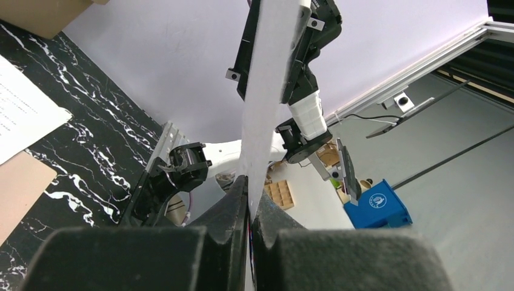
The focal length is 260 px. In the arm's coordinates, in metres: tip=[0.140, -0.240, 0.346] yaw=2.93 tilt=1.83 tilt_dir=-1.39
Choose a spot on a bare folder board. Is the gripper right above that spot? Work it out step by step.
Bare folder board: at (27, 176)
Going straight down, the gripper lands: below the image
Gap right in the image ≈ -0.096 m
Gap up in the image ≈ 0.198 m
Image right, in the arm's axes = (cos(yaw), sin(yaw)) = (cos(2.93), sin(2.93)) = (-0.978, 0.210)
Image up, in the arm's axes = (-sin(yaw), cos(yaw)) = (-0.210, -0.978)
Move = gap right · image right + gap up · image up = -0.096 · (-0.978, 0.210) + 0.198 · (-0.210, -0.978) = (0.052, -0.214) m
New position = tip + move = (0.140, -0.240) + (0.052, -0.214) = (0.192, -0.454) m
Length of the move = √(0.052² + (-0.214)²) = 0.220 m
Lined up (within 0.02 m)? 0.220 ≥ 0.02, so no
